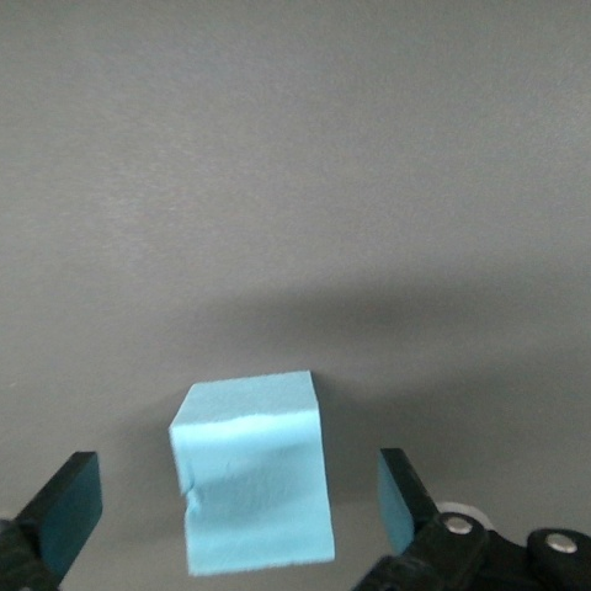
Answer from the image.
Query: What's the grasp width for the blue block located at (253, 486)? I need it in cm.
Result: 5.3 cm.
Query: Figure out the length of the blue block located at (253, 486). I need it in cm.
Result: 8.1 cm.
